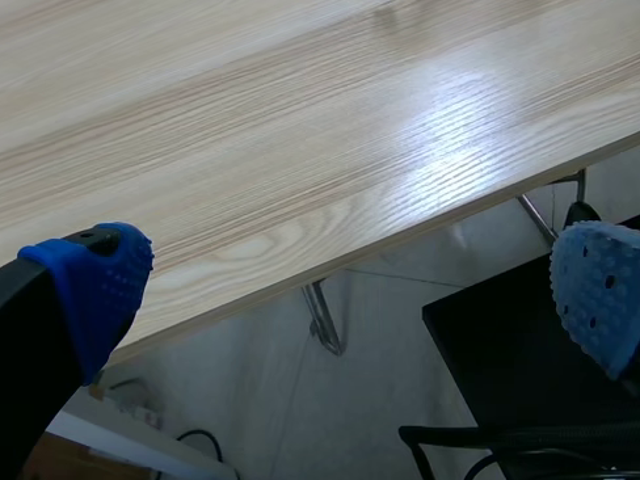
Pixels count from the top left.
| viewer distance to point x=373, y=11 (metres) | 0.411 |
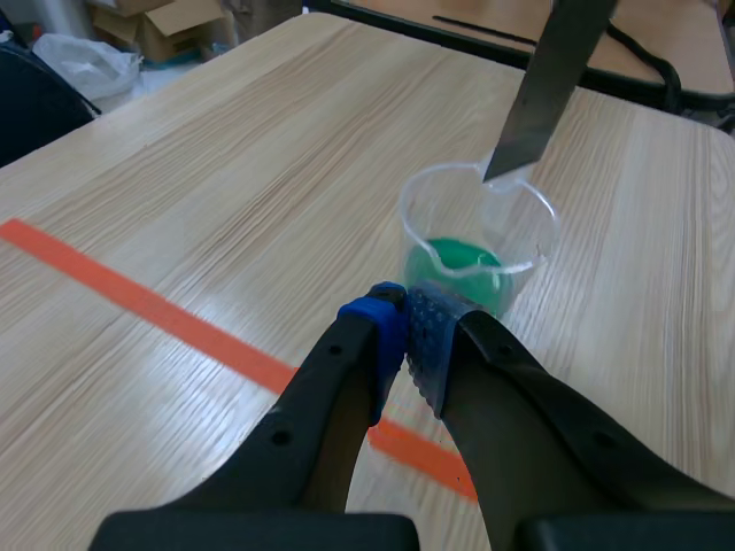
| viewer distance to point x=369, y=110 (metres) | 0.486 |
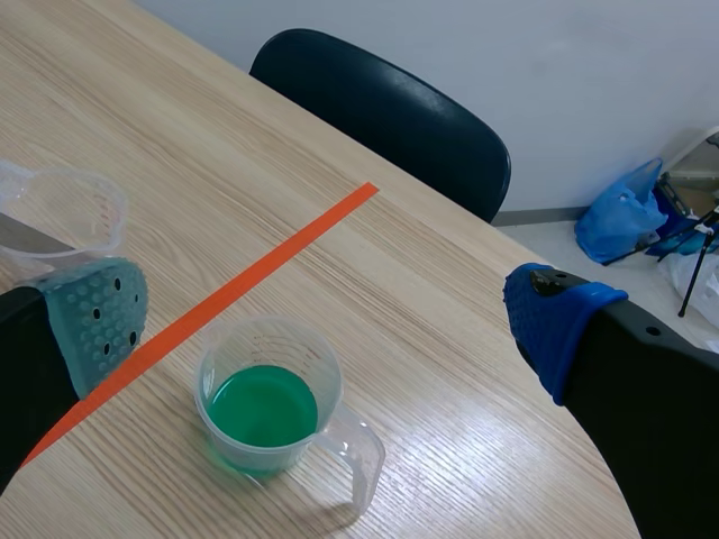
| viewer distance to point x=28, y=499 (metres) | 0.276 |
